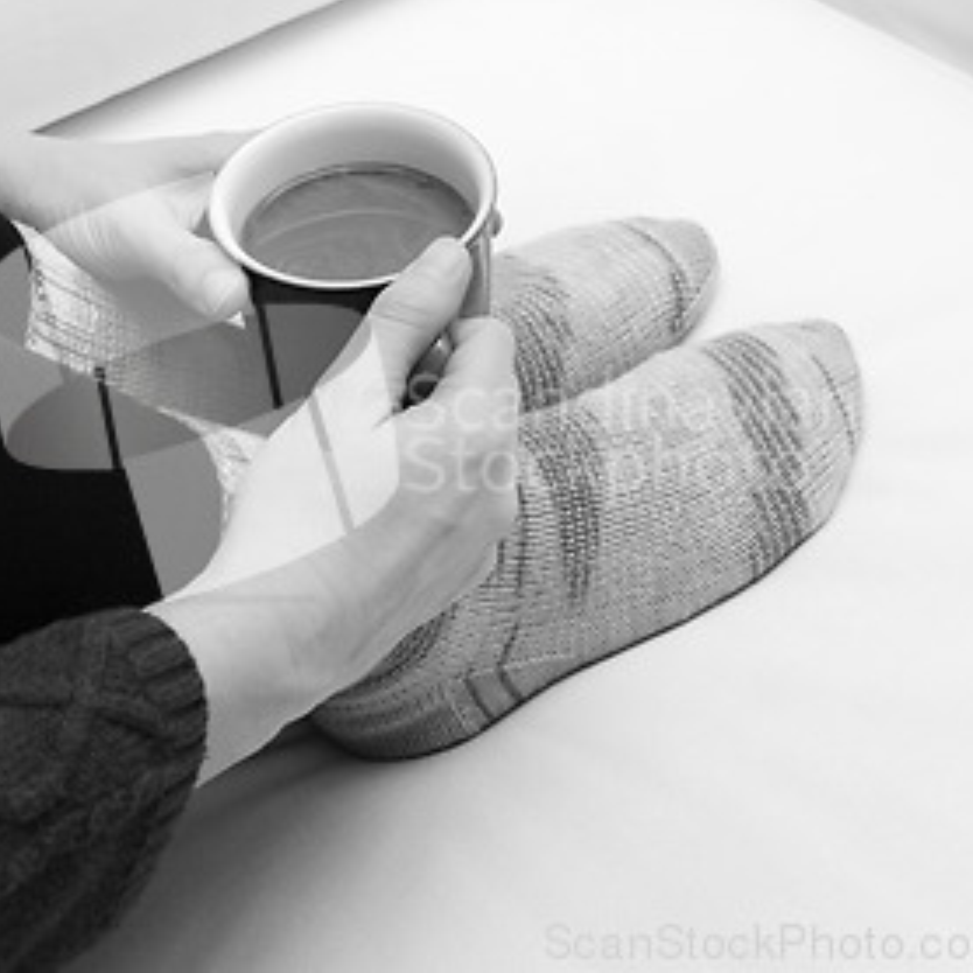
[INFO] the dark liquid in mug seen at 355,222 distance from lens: 29in
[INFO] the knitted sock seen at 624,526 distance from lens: 33in
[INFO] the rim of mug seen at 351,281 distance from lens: 28in
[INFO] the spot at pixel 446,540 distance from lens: 29in
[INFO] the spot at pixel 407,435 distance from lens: 28in
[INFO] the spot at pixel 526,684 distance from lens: 33in
